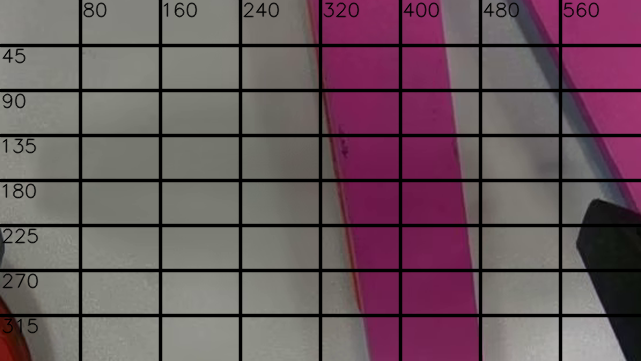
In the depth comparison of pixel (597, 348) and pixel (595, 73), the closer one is pixel (595, 73).
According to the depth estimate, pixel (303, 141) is 5 inches from the camera.
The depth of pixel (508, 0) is 5 inches.
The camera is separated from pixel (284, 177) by 5 inches.
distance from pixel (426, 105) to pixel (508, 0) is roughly 1 inch
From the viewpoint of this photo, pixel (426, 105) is 5 inches away.
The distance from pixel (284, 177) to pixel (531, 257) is 2 inches.
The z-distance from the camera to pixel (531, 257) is 6 inches.
